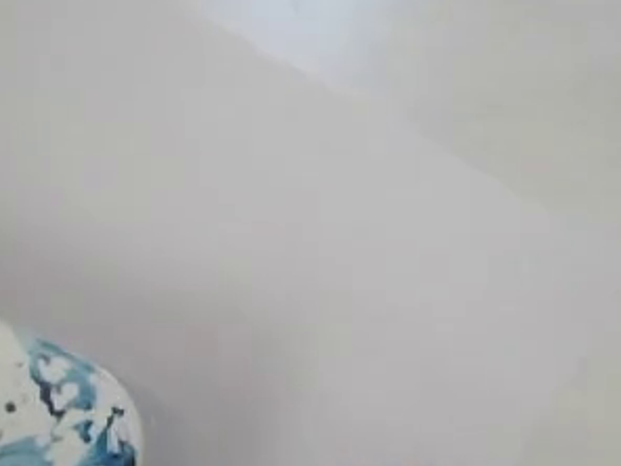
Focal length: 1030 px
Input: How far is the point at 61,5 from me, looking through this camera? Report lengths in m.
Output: About 0.427 m.
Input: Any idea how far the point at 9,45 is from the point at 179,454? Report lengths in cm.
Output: I get 19.5 cm.
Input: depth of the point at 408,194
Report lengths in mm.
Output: I'd estimate 364 mm.
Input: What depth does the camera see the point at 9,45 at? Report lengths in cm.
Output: Depth: 40.3 cm.
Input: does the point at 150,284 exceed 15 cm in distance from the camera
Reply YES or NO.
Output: YES
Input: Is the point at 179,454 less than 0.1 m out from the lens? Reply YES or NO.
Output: NO
